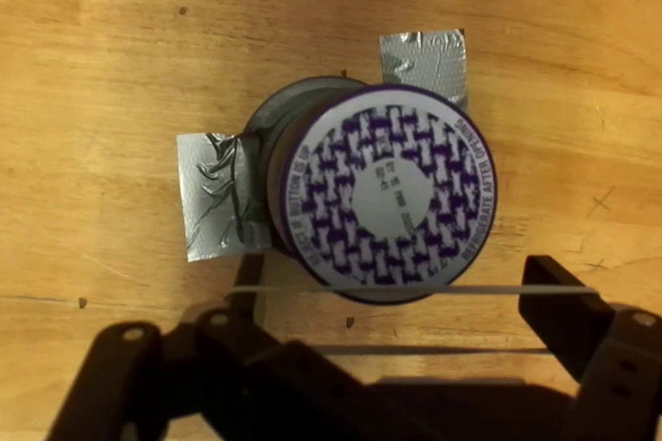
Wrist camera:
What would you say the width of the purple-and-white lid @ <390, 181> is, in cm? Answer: 6.3
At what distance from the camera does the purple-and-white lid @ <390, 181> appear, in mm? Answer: 139
